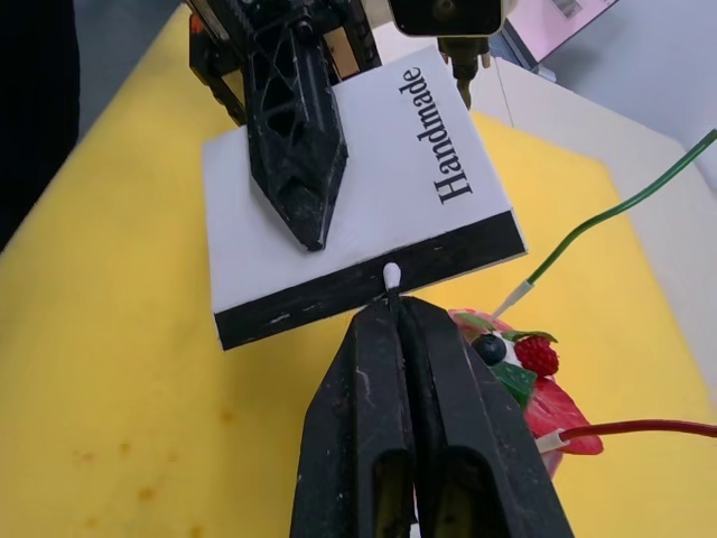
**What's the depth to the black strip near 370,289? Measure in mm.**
Roughly 123 mm from the viewpoint.

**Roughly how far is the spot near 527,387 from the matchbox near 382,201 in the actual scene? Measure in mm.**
Estimated: 103 mm.

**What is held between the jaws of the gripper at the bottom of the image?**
A thin stick with a white tip

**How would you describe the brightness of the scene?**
Brightly lit

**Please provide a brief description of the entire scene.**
Two black grippers are working above a yellow surface, one with a white box that has a black side and the other with a thin white-tipped stick. Decorative items resembling berries and a strawberry lie behind the nearer gripper, alongside a green wire and a red wire.

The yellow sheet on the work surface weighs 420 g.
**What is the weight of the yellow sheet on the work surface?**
420 g

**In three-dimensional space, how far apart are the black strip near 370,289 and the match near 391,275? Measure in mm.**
It's about 10 mm.

